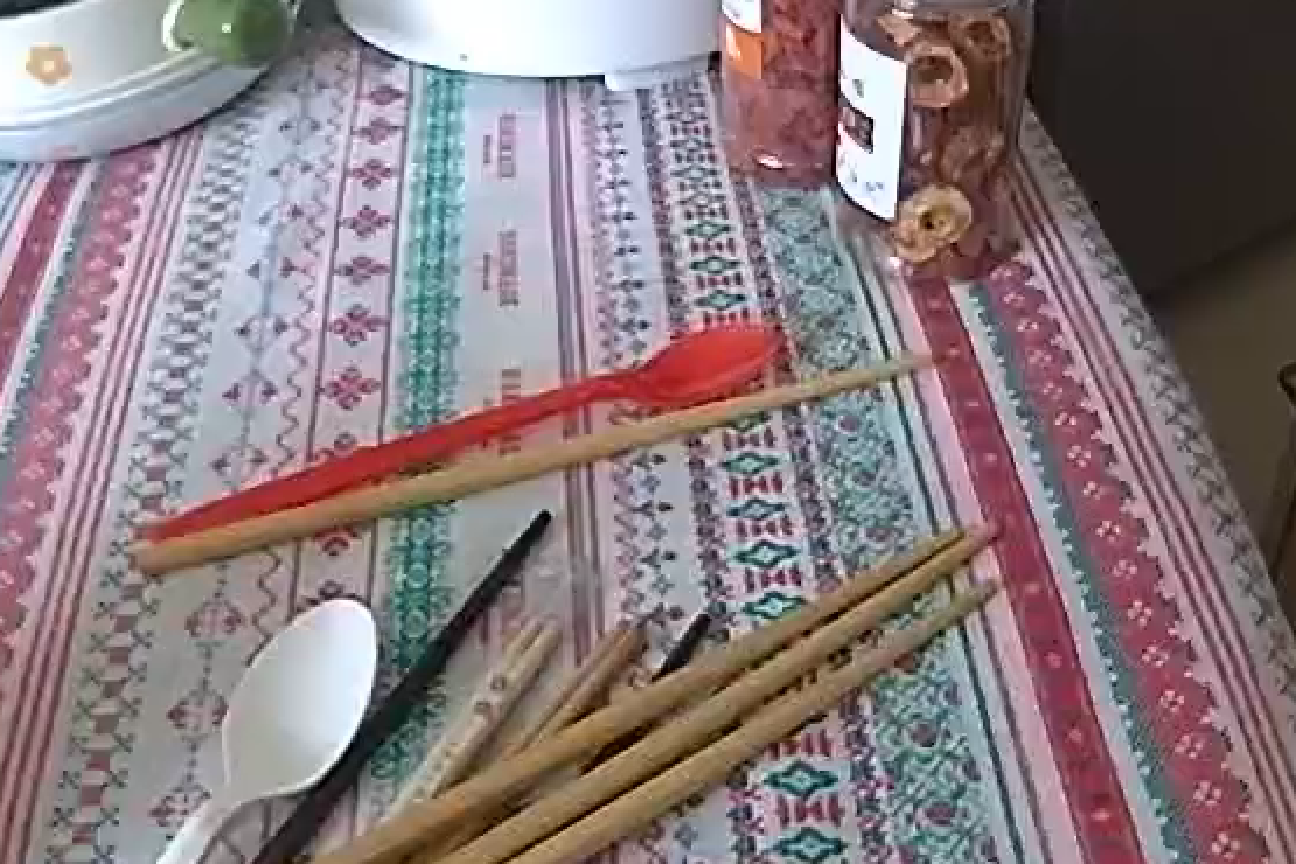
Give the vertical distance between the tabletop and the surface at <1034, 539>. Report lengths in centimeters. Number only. 0.0
